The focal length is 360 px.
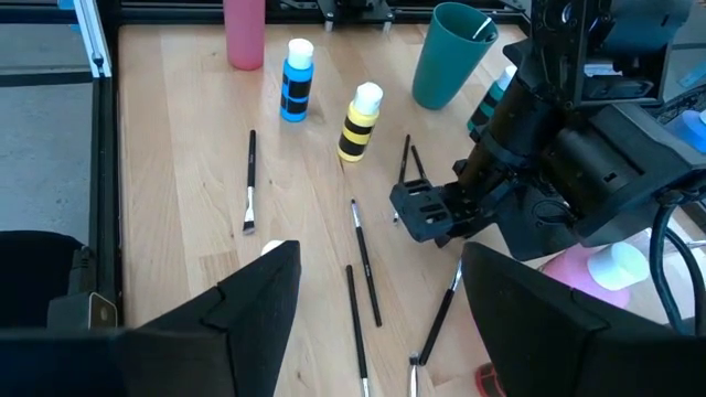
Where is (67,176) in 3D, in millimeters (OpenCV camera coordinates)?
(-970, -64, 1216)

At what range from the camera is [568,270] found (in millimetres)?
253

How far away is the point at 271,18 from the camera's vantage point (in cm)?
55.2

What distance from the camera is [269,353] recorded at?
80 mm

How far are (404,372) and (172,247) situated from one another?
0.244 meters

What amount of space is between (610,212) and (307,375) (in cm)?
25.4

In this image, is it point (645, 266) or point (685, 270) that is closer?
point (645, 266)

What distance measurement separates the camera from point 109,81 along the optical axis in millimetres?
428

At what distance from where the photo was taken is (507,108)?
25.8 cm

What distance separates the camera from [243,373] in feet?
0.215

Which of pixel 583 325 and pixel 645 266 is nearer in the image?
pixel 583 325

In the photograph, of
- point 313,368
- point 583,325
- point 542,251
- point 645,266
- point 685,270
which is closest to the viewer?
point 583,325

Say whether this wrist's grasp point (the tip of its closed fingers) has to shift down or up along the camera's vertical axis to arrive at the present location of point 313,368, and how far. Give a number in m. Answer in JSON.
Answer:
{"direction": "down", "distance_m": 0.130}

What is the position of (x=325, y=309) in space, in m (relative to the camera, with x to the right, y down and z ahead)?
(-0.024, 0.107, 0.337)

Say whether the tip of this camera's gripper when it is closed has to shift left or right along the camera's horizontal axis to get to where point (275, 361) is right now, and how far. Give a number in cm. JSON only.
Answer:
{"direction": "left", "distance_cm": 2.9}

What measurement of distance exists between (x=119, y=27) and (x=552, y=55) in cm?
53.3

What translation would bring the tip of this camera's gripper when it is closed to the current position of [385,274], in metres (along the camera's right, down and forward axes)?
(0.024, 0.062, 0.259)

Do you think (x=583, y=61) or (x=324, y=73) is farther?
(x=324, y=73)

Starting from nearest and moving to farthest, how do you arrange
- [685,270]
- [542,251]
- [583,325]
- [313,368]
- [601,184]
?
[583,325]
[601,184]
[542,251]
[313,368]
[685,270]

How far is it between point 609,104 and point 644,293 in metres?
0.335

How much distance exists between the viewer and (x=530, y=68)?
9.49 inches

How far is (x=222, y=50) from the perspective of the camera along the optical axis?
1.645 feet

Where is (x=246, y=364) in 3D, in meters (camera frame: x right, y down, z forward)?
(-0.020, 0.032, 0.067)

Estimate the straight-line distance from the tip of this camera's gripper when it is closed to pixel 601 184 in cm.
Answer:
16.3

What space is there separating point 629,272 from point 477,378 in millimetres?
168

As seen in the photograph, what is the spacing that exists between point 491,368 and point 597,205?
19.0cm

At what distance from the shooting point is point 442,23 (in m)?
0.463
